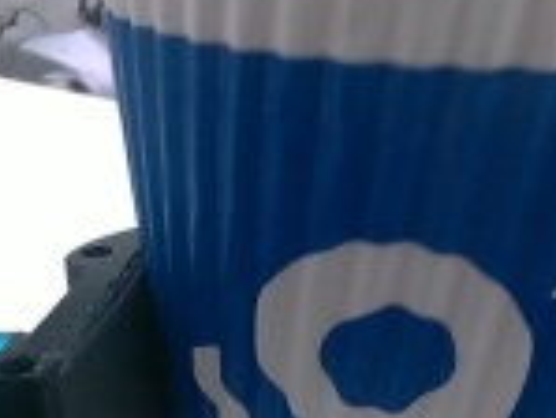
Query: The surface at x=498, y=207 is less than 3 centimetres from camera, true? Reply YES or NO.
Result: NO.
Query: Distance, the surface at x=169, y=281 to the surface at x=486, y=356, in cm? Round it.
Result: 3 centimetres.
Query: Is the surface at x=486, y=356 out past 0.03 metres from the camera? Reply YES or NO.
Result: YES.
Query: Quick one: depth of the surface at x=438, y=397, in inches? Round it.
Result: 3 inches.
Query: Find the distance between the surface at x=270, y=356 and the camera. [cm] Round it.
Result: 7 centimetres.
